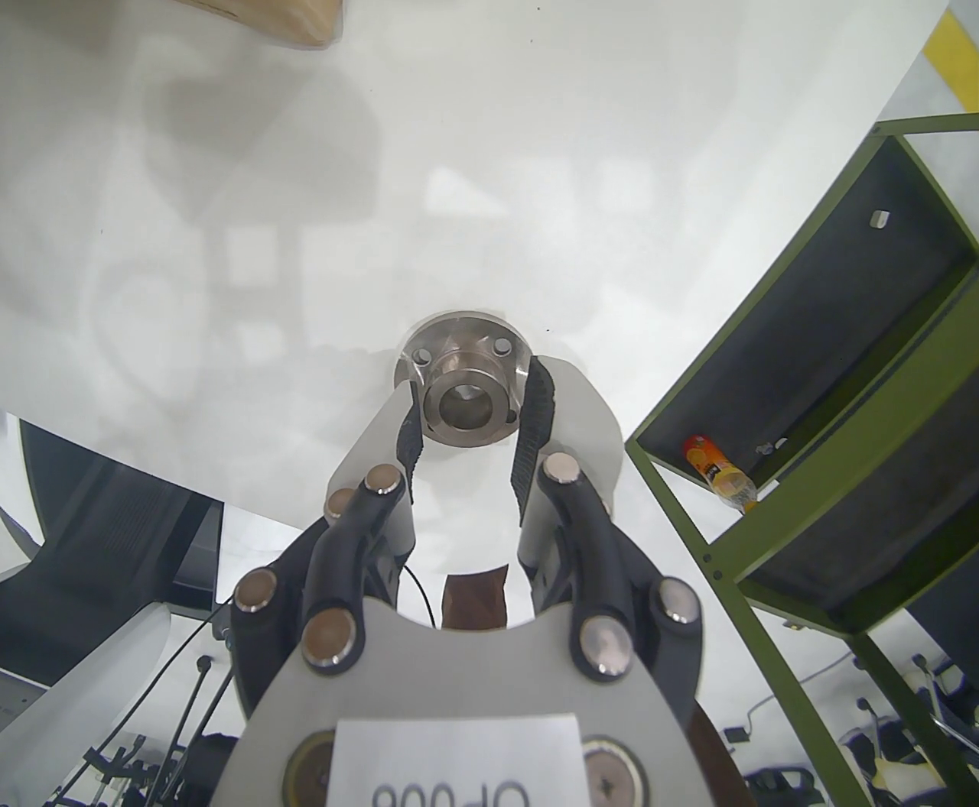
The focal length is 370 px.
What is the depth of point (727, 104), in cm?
10.2
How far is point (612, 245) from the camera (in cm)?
12.2
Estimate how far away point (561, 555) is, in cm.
7.4
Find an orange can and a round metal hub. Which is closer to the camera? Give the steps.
Orange can: pixel (715, 462), depth ≈ 68.9 cm
Round metal hub: pixel (459, 359), depth ≈ 12.6 cm
Comparison: 12.6 < 68.9
Closer to the camera: round metal hub
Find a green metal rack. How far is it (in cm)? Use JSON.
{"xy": [841, 429], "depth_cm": 39.1}
